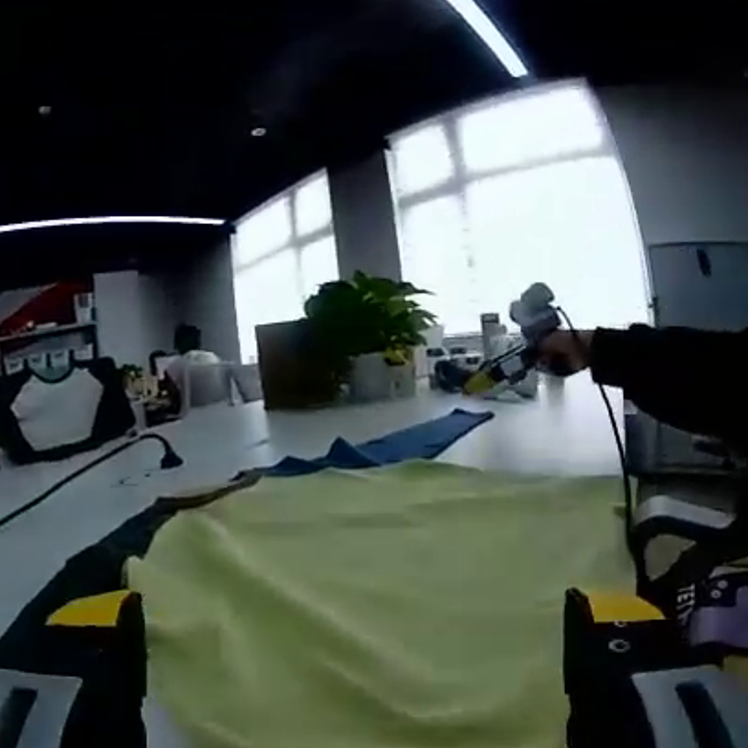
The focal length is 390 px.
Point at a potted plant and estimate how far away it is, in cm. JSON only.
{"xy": [367, 319], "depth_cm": 101.3}
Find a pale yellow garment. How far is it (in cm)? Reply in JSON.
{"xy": [354, 626], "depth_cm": 18.6}
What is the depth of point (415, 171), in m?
2.492
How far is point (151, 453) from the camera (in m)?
0.699
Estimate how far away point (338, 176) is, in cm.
290.1
